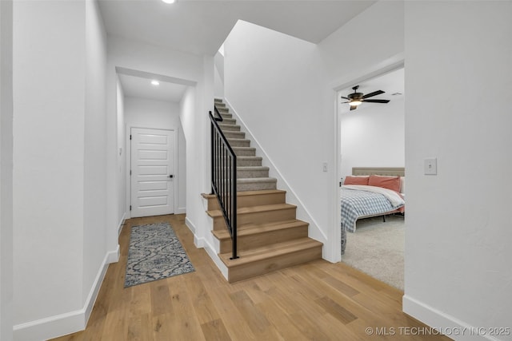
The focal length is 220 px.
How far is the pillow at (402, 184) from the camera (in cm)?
466.6
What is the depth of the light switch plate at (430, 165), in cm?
148.1
